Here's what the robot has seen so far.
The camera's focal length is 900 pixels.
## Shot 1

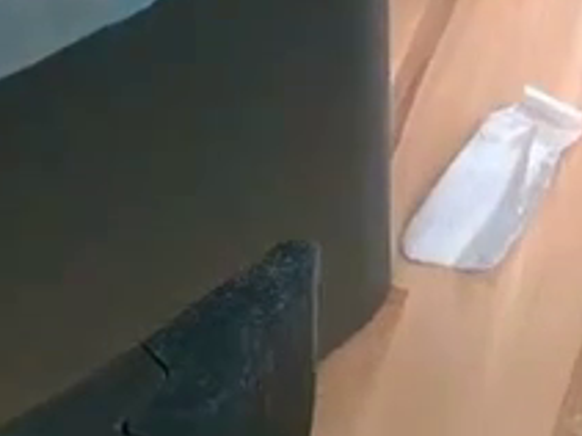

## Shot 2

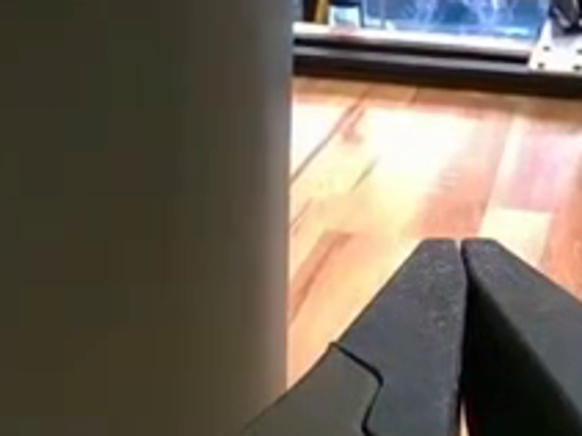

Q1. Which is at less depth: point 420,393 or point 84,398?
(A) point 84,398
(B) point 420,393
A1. B

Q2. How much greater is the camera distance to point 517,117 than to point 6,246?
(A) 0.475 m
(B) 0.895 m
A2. A

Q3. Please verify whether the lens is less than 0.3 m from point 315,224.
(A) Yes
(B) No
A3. B

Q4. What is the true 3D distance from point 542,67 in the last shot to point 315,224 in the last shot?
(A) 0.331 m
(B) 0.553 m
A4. A

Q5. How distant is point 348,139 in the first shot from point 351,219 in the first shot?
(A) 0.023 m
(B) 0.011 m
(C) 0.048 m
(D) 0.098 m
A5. C

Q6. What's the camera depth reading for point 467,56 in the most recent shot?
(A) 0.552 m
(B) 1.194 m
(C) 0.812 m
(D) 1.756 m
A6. C

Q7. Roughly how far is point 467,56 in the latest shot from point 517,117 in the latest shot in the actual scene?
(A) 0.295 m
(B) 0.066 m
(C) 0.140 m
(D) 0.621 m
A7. C

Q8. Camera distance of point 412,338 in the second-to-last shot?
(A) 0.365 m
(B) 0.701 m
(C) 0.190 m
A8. A

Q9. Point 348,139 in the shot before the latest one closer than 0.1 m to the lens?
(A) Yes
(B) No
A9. B

